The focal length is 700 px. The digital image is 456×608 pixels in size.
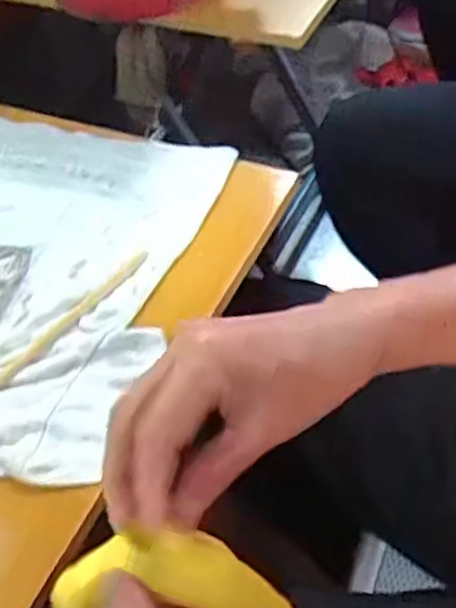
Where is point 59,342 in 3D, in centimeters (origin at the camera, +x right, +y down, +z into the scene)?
(-11.5, 2.6, 48.7)

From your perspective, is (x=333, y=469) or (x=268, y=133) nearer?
(x=333, y=469)

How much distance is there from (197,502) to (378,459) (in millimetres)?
253

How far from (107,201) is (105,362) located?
6.72 inches

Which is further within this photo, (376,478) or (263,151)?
(263,151)

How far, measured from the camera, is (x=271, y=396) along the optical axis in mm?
310

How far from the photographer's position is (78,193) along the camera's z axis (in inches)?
23.32

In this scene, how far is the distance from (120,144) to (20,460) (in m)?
0.311

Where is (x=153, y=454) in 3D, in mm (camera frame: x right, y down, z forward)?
(-31, 63, 297)

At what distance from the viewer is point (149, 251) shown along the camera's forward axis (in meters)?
0.530

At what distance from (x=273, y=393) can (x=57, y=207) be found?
33.8 centimetres

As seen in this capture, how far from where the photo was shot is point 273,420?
12.30 inches

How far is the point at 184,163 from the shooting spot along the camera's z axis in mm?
599

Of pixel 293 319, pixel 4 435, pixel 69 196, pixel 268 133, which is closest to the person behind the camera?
pixel 293 319

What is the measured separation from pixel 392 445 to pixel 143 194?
28.4 centimetres

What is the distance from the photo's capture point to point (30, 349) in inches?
19.27

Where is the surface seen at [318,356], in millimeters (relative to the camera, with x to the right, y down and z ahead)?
(42, 24, 319)

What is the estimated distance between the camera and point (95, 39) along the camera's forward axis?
91.9 cm

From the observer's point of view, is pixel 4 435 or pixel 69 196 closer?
pixel 4 435

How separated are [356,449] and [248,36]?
0.404 metres

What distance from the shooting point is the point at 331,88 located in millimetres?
1349

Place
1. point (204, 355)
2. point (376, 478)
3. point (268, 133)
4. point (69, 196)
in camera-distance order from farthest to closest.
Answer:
point (268, 133) > point (69, 196) > point (376, 478) > point (204, 355)

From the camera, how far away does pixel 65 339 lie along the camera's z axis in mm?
487
